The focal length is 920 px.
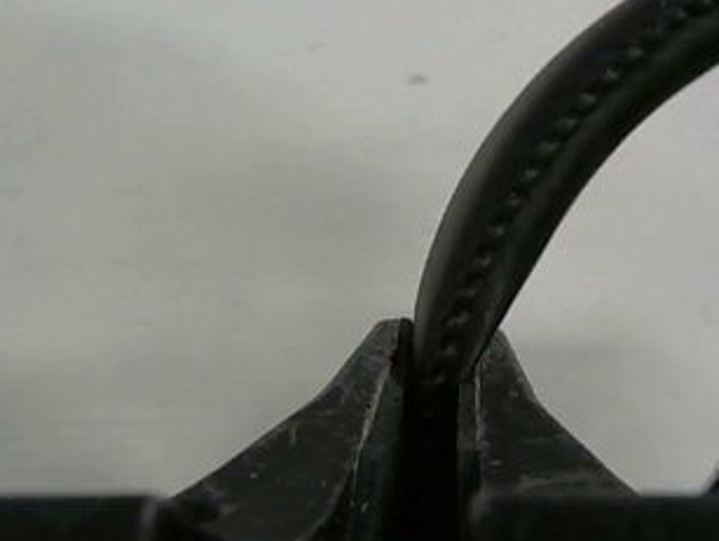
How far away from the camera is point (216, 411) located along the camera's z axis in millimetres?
303

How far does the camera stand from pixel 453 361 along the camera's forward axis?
115 millimetres

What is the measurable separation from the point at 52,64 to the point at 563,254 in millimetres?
236

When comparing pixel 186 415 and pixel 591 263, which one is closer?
pixel 186 415

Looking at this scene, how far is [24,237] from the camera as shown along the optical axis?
0.914 ft

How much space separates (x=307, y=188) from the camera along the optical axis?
0.343 metres

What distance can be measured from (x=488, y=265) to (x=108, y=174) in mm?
207

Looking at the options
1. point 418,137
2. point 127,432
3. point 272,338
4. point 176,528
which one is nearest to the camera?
point 176,528

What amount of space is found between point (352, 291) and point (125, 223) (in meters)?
0.088

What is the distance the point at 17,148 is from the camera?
0.283 metres

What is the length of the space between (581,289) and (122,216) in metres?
0.222

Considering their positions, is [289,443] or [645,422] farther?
[645,422]

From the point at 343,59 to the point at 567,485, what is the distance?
0.304 m

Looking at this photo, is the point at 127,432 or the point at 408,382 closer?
the point at 408,382

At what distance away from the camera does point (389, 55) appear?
38.2 centimetres

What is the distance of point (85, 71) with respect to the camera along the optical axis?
0.301m

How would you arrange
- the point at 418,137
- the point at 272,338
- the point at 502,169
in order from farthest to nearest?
1. the point at 418,137
2. the point at 272,338
3. the point at 502,169

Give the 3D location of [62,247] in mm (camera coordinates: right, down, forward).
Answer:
(-87, -7, 285)

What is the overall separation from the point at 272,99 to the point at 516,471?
0.897 feet

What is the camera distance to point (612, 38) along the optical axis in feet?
0.380

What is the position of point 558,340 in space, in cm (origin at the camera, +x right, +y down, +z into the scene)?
(9.0, 3.2, 40.8)

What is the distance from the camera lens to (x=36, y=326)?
276 millimetres

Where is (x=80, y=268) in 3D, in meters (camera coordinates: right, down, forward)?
(-0.082, -0.001, 0.287)
